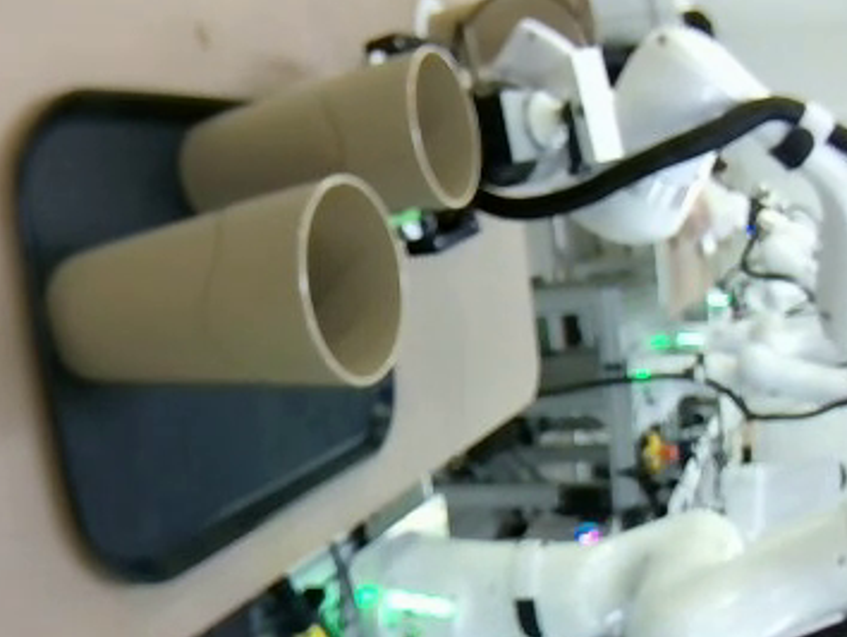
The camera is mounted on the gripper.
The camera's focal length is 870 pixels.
Q: Estimate the width of the cup: is it below 4 cm? True or false?
A: false
Q: When the cup is moved over to the black tray near x=178, y=470, does it end up farther from the camera or closer to it?
A: farther
Q: Toward the cup in the image: is the black tray near x=178, y=470 moved up or down?
A: up
